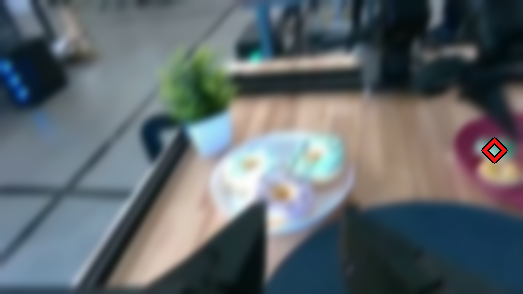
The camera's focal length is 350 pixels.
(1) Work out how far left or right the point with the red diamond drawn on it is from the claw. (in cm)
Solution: 27.4 to the right
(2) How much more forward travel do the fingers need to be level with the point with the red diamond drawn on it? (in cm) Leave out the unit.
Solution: 33.1
